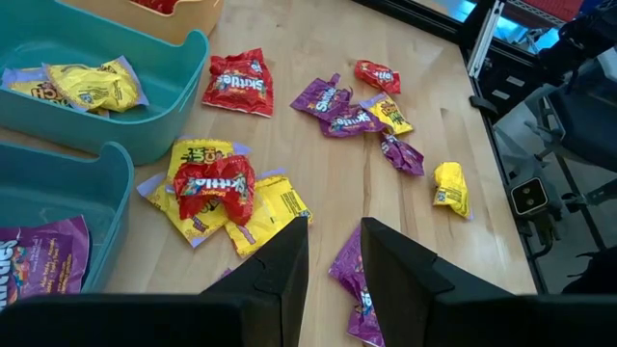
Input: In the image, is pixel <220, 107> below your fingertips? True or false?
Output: False.
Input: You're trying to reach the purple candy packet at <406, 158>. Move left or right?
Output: Going by the photo, right.
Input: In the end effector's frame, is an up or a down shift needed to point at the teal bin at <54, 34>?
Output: In the gripper's own frame, the vertical direction toward the teal bin at <54, 34> is up.
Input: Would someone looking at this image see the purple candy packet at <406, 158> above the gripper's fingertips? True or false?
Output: True.
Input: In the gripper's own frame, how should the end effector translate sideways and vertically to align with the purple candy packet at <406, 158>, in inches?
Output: You'd move 4.4 inches to the right and 2.4 inches down.
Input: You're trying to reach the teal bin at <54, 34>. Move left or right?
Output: Going by the photo, left.
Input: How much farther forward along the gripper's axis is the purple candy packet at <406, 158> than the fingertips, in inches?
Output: Something like 11.5 inches.
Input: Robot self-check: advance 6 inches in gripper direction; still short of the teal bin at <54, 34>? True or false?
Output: True.
